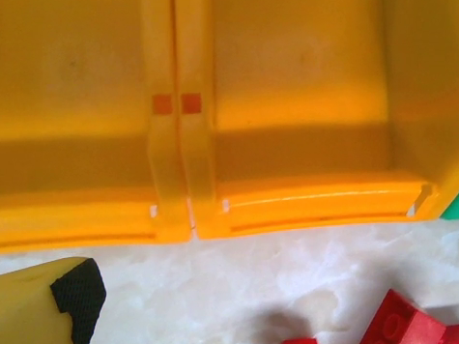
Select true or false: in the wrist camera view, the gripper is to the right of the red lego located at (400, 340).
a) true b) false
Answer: b) false
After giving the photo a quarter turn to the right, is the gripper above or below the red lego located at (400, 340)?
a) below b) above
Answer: b) above
